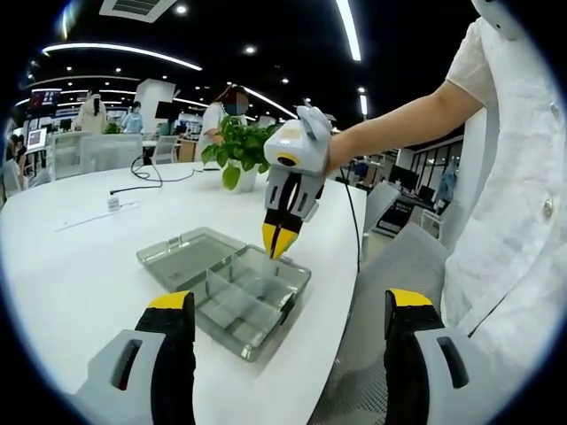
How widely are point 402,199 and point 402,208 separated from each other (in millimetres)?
145

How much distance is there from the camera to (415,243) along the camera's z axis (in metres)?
0.266

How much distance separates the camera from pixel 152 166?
2.925 feet

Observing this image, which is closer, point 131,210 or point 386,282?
point 386,282

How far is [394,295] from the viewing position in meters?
0.092

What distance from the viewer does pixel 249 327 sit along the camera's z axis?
0.203 m

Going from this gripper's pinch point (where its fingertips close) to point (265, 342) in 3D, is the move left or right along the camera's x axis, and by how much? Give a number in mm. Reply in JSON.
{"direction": "left", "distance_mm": 26}

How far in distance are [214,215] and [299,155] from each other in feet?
1.204

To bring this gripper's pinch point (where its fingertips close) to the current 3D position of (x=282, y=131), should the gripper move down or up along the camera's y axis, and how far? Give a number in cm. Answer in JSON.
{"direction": "up", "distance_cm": 15.3}

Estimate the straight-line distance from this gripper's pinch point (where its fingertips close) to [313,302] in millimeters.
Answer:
184

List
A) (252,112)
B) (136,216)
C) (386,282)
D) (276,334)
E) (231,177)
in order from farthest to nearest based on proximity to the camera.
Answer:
(252,112) > (231,177) > (136,216) > (386,282) > (276,334)

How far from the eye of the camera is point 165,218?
40.4 centimetres

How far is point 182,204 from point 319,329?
50.1 cm

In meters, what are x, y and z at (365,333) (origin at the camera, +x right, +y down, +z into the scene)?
(0.110, 0.171, 0.205)

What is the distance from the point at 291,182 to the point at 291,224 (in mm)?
63

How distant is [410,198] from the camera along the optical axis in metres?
2.475

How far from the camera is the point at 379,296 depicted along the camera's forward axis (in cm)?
25.5

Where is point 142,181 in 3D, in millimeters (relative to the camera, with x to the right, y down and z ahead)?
(-622, -132, 613)

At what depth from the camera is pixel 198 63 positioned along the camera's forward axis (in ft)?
10.541

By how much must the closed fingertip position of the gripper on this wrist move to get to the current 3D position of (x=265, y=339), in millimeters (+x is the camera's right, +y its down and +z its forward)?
(-26, 70, 39)

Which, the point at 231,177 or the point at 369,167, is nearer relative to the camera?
the point at 231,177

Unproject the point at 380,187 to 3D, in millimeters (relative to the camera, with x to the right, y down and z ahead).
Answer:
(750, -198, 1368)

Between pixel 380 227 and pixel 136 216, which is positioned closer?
pixel 136 216

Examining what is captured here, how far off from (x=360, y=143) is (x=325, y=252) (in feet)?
0.890

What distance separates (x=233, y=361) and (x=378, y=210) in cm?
118.5

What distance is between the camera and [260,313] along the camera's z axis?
0.658ft

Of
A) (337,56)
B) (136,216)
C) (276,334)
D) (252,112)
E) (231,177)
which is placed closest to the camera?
(276,334)
